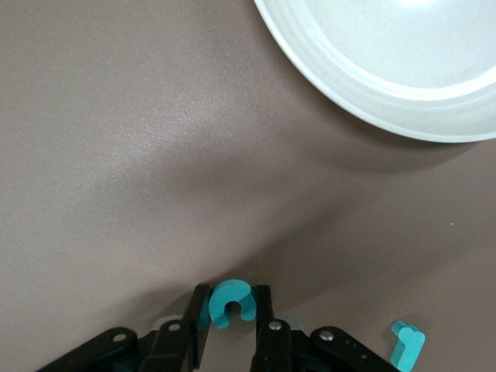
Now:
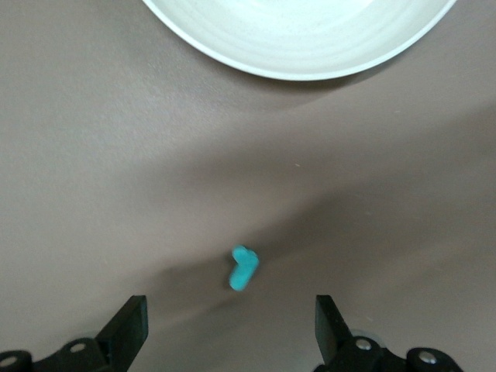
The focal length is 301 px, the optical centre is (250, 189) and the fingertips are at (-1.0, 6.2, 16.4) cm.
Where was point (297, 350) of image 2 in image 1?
out of view
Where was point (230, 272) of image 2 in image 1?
[393, 353]
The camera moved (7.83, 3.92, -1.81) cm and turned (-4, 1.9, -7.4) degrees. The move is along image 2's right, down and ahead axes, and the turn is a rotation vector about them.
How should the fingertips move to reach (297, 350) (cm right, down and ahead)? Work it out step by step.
In image 1: out of view, so can't triangulate
Depth ≈ 20.7 cm
Right of the camera = (x - centre x) * depth / focal length = (297 - 250) * 20.7 / 301 = 3.2 cm
Down from the camera = (y - centre y) * depth / focal length = (350 - 189) * 20.7 / 301 = 11.1 cm
From the fingertips = (right, down, depth) - fingertips = (3.2, 11.1, 20.7) - (-1.0, 6.2, 16.4) = (4.2, 4.9, 4.3) cm
Would closing now pinch that exact spot? no
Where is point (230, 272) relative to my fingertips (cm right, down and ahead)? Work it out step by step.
In image 1: (393, 353)
Lens distortion: small
With the camera's turn undone = (393, 353) rotated by (4, -1.9, 7.4) degrees = (356, 340)
Shift in x = 356 - 230 = 126 px
Pixels from centre = 356 - 250 = 106 px
Depth = (focal length * move right - pixels from centre * move ahead) / shift = (301 * 7.83 - 106 * (-1.81)) / 126 = (2356.83 - (-191.86)) / 126 = 2548.69 / 126 = 20.2 cm
Right of the camera = (x - centre x) * depth / focal length = (230 - 250) * 20.2 / 301 = -1.3 cm
Down from the camera = (y - centre y) * depth / focal length = (272 - 189) * 20.2 / 301 = 5.6 cm
From the fingertips = (right, down, depth) - fingertips = (-1.3, 5.6, 20.2) - (-1.0, 6.2, 16.4) = (-0.3, -0.6, 3.8) cm
Would closing now pinch that exact spot? no
